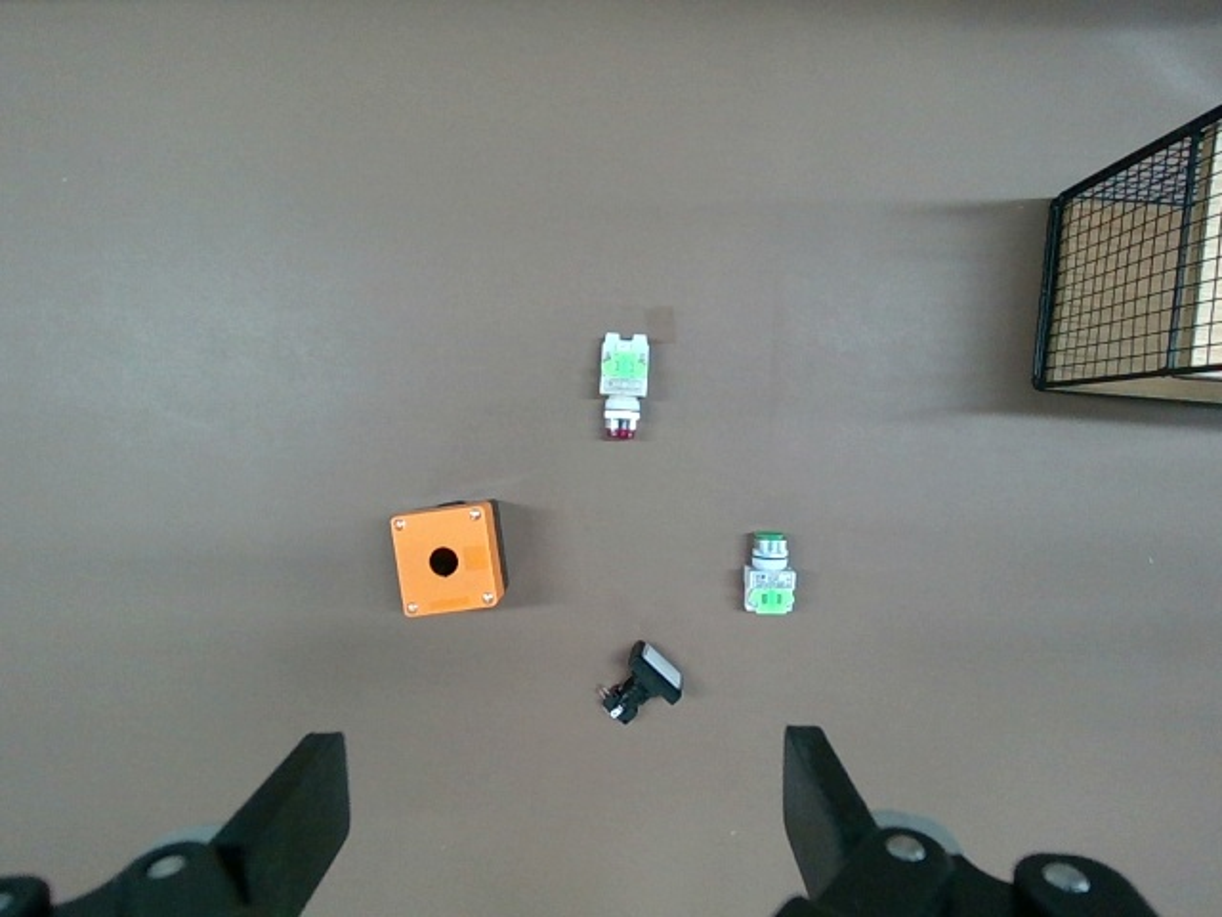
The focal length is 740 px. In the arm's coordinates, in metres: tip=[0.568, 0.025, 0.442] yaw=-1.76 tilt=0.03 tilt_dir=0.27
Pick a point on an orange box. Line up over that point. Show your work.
Orange box: at (447, 558)
Where the gripper would land: (613, 509)
Gap right in the image ~ -0.125 m
Gap up in the image ~ -0.029 m
Image right, in the arm's axes = (cos(yaw), sin(yaw)) = (cos(-1.76), sin(-1.76)) = (-0.188, -0.982)
Image up, in the arm's axes = (-sin(yaw), cos(yaw)) = (0.982, -0.188)
Move = gap right * image right + gap up * image up = -0.125 * (-0.188, -0.982) + (-0.029) * (0.982, -0.188) = (-0.005, 0.128) m
Goal = tip + move = (0.568, 0.025) + (-0.005, 0.128) = (0.563, 0.153) m
Distance to move = sqrt((-0.005)**2 + 0.128**2) = 0.128 m
Lined up already (within 0.02 m)? 0.128 >= 0.02, so no
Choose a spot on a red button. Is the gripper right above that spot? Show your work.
Red button: at (625, 386)
Where the gripper would land: (613, 509)
Gap right in the image ~ 0.013 m
Gap up in the image ~ 0.099 m
Image right, in the arm's axes = (cos(yaw), sin(yaw)) = (cos(-1.76), sin(-1.76)) = (-0.188, -0.982)
Image up, in the arm's axes = (-sin(yaw), cos(yaw)) = (0.982, -0.188)
Move = gap right * image right + gap up * image up = 0.013 * (-0.188, -0.982) + 0.099 * (0.982, -0.188) = (0.095, -0.031) m
Goal = tip + move = (0.568, 0.025) + (0.095, -0.031) = (0.663, -0.006) m
Distance to move = sqrt(0.095**2 + (-0.031)**2) = 0.100 m
Lined up (within 0.02 m)? 0.100 >= 0.02, so no
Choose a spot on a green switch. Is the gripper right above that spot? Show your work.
Green switch: at (770, 574)
Where the gripper would land: (613, 509)
Gap right in the image ~ 0.125 m
Gap up in the image ~ -0.052 m
Image right, in the arm's axes = (cos(yaw), sin(yaw)) = (cos(-1.76), sin(-1.76)) = (-0.188, -0.982)
Image up, in the arm's axes = (-sin(yaw), cos(yaw)) = (0.982, -0.188)
Move = gap right * image right + gap up * image up = 0.125 * (-0.188, -0.982) + (-0.052) * (0.982, -0.188) = (-0.075, -0.113) m
Goal = tip + move = (0.568, 0.025) + (-0.075, -0.113) = (0.493, -0.088) m
Distance to move = sqrt((-0.075)**2 + (-0.113)**2) = 0.136 m
Lined up (within 0.02 m)? 0.136 >= 0.02, so no
